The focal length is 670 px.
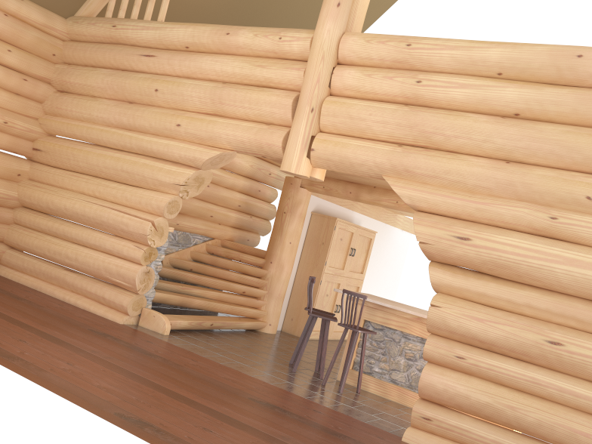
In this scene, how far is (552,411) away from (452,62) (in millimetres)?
3924

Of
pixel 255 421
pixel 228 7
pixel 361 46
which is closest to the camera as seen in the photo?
pixel 255 421

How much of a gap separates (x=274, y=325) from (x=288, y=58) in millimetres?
5309

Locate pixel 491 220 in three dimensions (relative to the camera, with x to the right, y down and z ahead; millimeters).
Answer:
(2088, -20, 7130)

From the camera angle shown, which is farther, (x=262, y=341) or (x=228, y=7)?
(x=228, y=7)

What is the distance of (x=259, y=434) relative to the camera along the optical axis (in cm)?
601

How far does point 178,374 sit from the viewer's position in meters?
7.50

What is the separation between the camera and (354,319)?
346 inches

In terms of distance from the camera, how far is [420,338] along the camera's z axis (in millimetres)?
9033

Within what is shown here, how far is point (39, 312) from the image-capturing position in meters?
8.90

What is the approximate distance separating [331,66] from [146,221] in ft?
11.3

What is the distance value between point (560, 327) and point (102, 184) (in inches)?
276

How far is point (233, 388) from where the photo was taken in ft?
24.5

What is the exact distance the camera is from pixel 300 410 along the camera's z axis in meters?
7.26

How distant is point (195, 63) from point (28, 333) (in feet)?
14.5

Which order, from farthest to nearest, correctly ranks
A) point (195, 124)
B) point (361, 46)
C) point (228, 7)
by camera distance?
point (228, 7) → point (195, 124) → point (361, 46)

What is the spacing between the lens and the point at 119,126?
1037cm

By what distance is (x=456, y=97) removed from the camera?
7572 millimetres

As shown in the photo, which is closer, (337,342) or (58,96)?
(58,96)

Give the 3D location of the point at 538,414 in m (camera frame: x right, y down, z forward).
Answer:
(2.37, 1.88, 6.45)

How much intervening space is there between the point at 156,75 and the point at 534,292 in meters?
6.35

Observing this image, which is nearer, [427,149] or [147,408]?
[147,408]

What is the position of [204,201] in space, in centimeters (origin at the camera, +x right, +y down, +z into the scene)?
(-169, -37, 1237)
